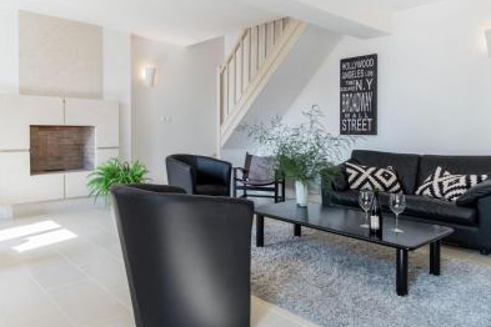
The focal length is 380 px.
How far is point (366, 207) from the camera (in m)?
2.938
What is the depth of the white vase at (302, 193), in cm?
362.7
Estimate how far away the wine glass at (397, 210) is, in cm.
289.1
